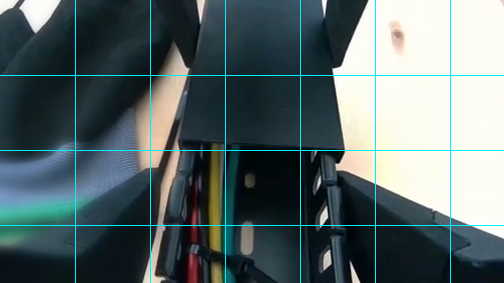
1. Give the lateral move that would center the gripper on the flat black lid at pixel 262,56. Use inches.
It's 0.2 in right.
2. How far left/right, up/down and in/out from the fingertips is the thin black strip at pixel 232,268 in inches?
That's 0.2 in left, 0.9 in down and 0.5 in back.
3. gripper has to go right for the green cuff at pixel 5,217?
No.
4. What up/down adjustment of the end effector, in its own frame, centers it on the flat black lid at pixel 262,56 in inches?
A correction of 1.6 in up.
